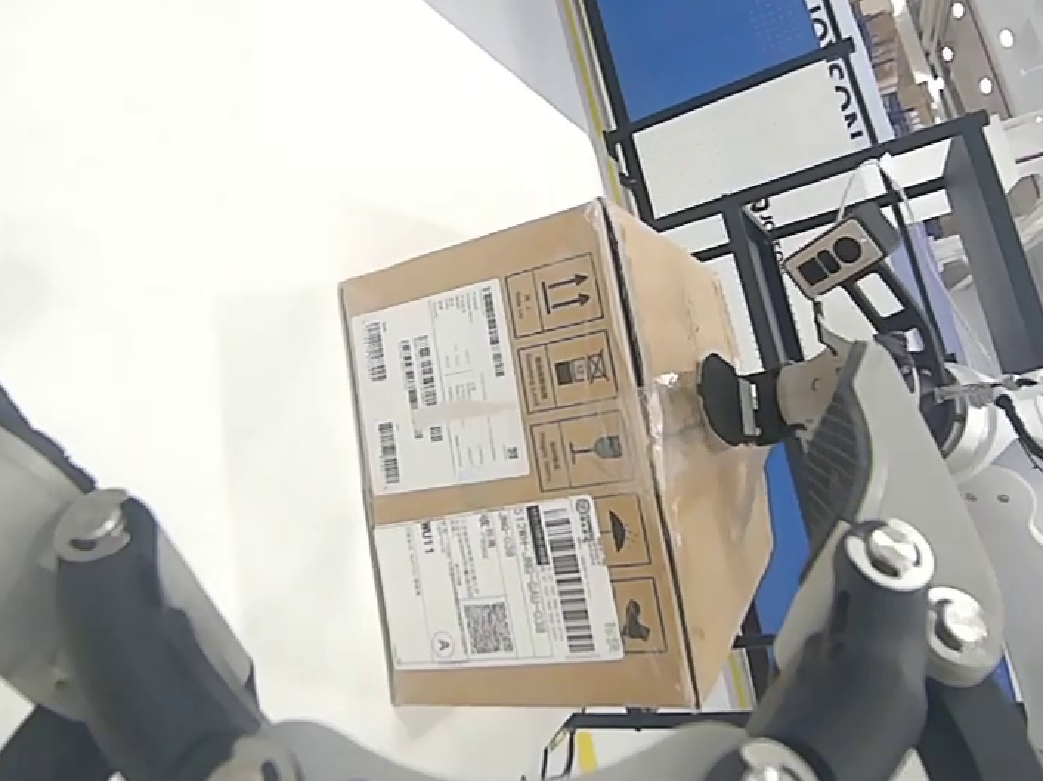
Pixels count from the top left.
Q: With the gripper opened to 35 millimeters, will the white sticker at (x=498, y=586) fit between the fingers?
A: nope
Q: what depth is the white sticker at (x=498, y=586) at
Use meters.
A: It's about 0.349 meters away.
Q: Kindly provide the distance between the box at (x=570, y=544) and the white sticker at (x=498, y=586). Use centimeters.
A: ~4.6 centimeters
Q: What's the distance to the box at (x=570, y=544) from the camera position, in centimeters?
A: I'd say 33.5 centimeters.
